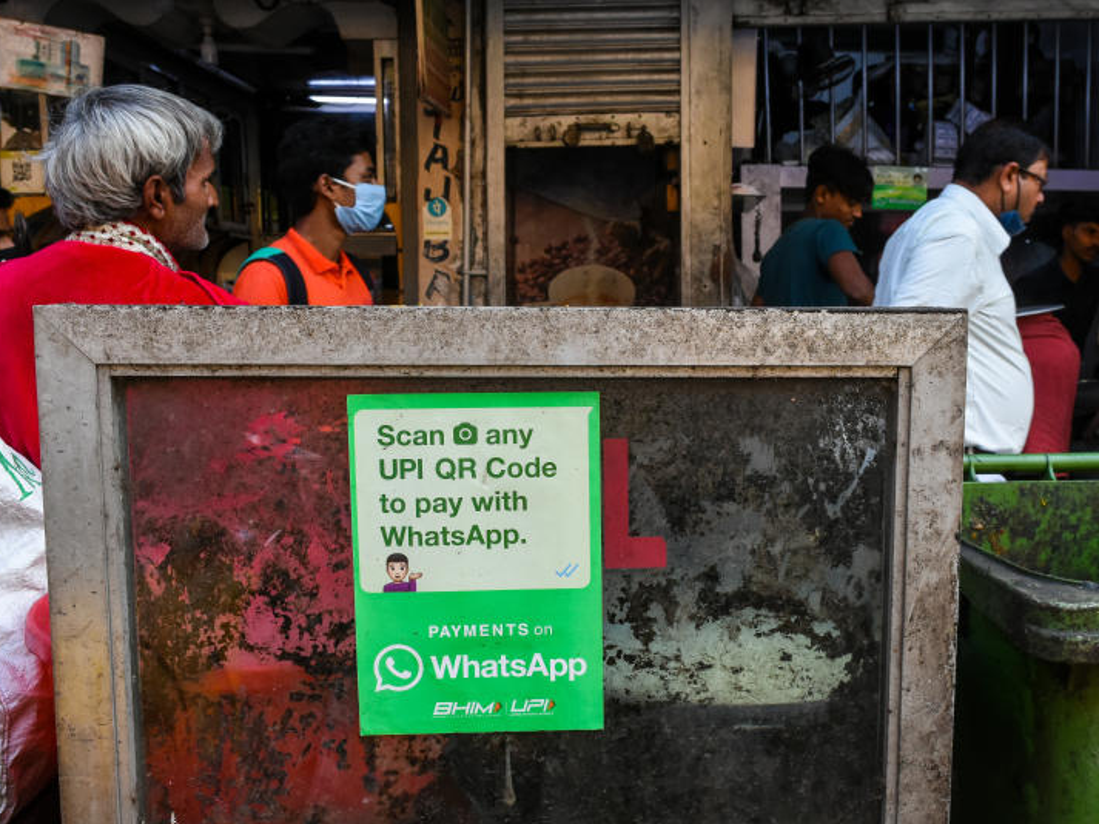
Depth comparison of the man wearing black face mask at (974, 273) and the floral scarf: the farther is the man wearing black face mask.
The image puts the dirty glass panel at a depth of 1.55 meters.
